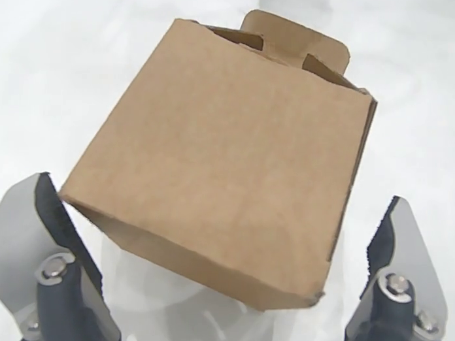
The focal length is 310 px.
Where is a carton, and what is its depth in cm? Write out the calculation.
Location: (221, 174)
Edge pixels: (122, 96), (348, 198)
Size in pixels = √((348 − 122)² + (198 − 96)²) = 248 px
True size ≈ 8.1 cm
Distance = focal length × true size / size in pixels = 310 × 8.1 / 248 = 10.1 cm
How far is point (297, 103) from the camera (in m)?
0.109
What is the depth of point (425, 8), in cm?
26.6
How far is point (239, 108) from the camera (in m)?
0.106
